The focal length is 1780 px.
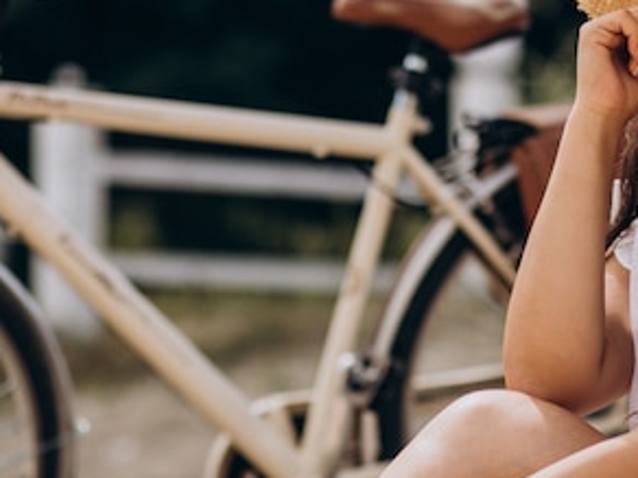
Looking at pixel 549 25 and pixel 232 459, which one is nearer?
pixel 232 459

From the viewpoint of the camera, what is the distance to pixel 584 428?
2.10 meters

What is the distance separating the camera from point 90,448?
17.4ft

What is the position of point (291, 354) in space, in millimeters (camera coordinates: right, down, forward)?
(-95, 406, 6237)

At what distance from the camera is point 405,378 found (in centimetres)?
331

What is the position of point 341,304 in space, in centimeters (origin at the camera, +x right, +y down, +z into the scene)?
(4, 12, 327)

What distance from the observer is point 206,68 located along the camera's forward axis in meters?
9.55

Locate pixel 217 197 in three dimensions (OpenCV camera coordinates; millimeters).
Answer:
(-602, -246, 10595)

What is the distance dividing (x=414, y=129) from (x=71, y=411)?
81 cm

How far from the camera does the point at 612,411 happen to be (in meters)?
3.48

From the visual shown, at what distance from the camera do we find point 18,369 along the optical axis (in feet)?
9.67

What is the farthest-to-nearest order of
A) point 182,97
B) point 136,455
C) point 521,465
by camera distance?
point 182,97, point 136,455, point 521,465

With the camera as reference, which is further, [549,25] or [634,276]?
[549,25]

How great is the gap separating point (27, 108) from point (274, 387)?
9.47ft

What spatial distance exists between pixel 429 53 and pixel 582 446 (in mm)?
1375

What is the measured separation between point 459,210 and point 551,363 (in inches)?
43.1

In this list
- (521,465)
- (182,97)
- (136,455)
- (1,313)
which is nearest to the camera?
(521,465)

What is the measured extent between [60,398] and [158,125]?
486 millimetres

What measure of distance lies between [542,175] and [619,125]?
3.21 feet

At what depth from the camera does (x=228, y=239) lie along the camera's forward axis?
10488 mm

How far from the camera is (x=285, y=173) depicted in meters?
7.04

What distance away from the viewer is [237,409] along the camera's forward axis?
3127 mm

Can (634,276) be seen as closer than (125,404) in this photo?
Yes
